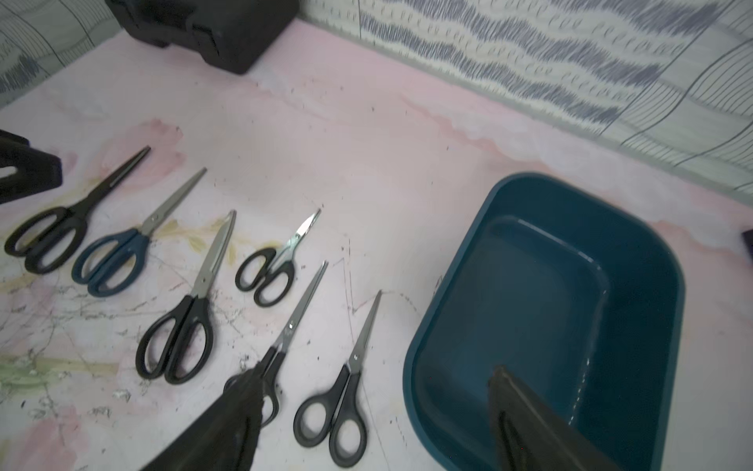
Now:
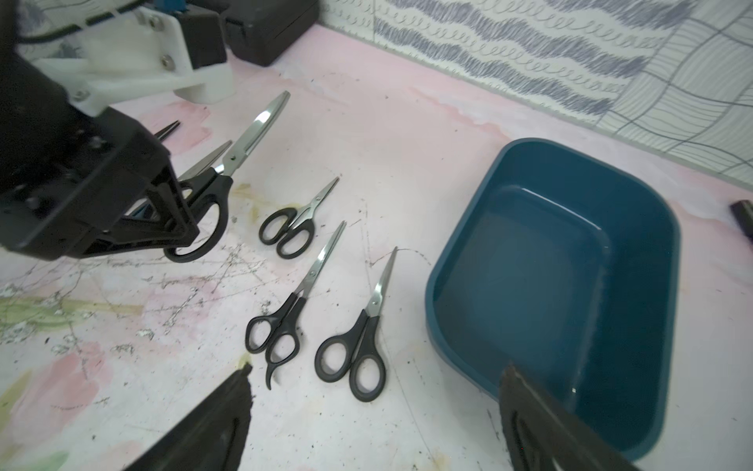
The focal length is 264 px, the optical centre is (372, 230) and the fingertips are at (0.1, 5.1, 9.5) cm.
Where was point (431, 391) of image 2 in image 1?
[414, 454]
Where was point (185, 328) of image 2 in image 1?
[162, 388]
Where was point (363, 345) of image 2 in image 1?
[344, 405]
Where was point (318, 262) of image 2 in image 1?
[297, 311]
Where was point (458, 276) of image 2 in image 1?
[442, 322]
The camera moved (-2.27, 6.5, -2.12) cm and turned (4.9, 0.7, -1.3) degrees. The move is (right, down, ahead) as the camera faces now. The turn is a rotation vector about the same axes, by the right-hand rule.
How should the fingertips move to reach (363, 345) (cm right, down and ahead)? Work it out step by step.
Same point in image 1: (344, 405)
Lens distortion: small
Without the rotation = (344, 405) rotated by (-4.9, -0.7, 1.3) degrees = (334, 439)
Parallax in y = 439 - 345 = 94 px
Pixels from centre = 439 - 230 = 209 px
Depth = (focal length × move down - pixels from centre × move ahead) / parallax = (264 × 6.5 - 209 × (-2.12)) / 94 = (1716 - (-443.08)) / 94 = 2159.08 / 94 = 23.0 cm
Right of the camera ≈ -0.8 cm
Down from the camera ≈ 9.4 cm
From the fingertips = (right, down, depth) - fingertips = (-0.8, 9.4, 23.0) - (0.1, 5.1, 9.5) = (-0.9, 4.3, 13.5) cm
Between the fingers? no
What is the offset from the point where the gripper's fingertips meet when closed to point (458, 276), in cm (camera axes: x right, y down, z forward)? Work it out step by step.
Same point in image 1: (442, 322)
Lens distortion: small
Without the rotation = (442, 322) rotated by (-4.9, -0.7, 1.3) degrees = (438, 349)
Parallax in y = 349 - 276 = 73 px
Pixels from centre = 349 - 230 = 119 px
Depth = (focal length × move down - pixels from centre × move ahead) / parallax = (264 × 6.5 - 119 × (-2.12)) / 73 = (1716 - (-252.28)) / 73 = 1968.28 / 73 = 27.0 cm
Right of the camera ≈ 8.7 cm
Down from the camera ≈ 4.4 cm
From the fingertips = (right, down, depth) - fingertips = (8.7, 4.4, 27.0) - (0.1, 5.1, 9.5) = (8.6, -0.7, 17.5) cm
Between the fingers? no
